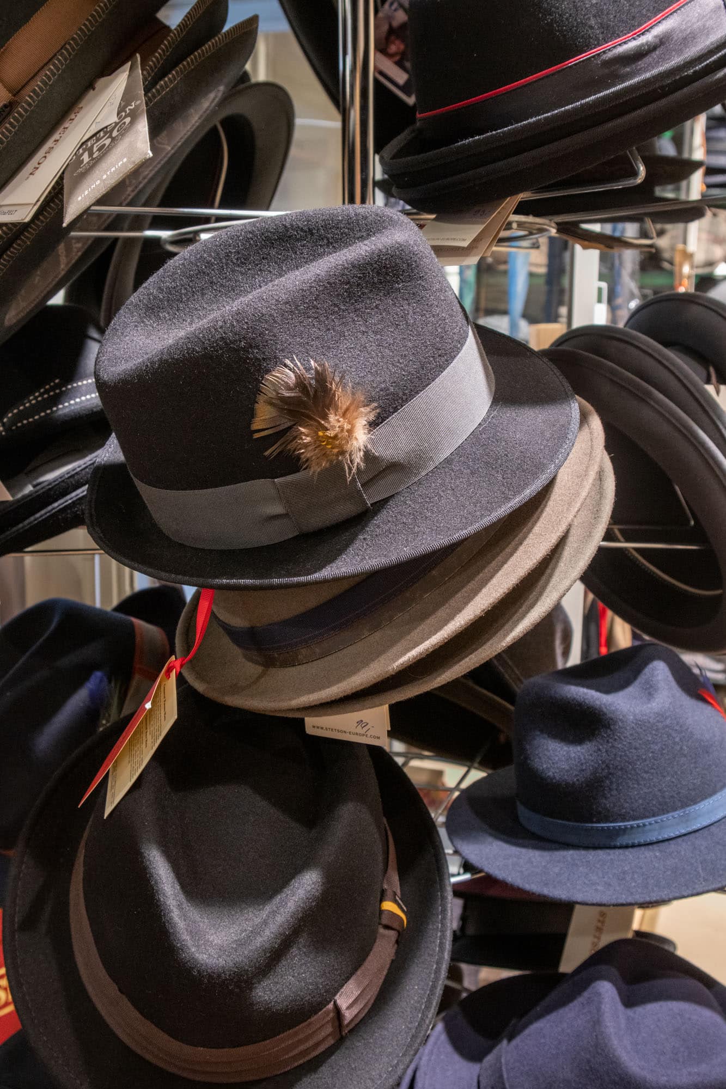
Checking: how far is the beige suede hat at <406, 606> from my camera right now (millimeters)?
632 mm
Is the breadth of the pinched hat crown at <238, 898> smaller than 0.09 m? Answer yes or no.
No
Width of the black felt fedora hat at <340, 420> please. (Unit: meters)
0.250 m
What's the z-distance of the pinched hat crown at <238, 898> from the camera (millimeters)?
641 mm
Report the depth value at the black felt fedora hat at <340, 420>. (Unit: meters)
0.571 m
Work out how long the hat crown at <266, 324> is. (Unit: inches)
7.6 in
